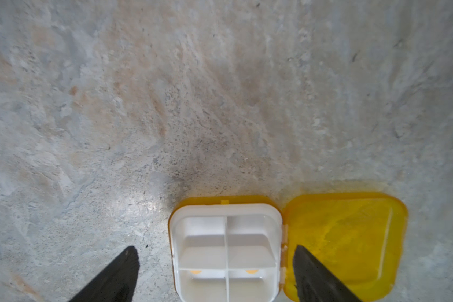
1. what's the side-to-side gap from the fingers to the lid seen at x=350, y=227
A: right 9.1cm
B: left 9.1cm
A
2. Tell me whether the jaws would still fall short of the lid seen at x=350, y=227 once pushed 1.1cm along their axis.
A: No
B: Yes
B
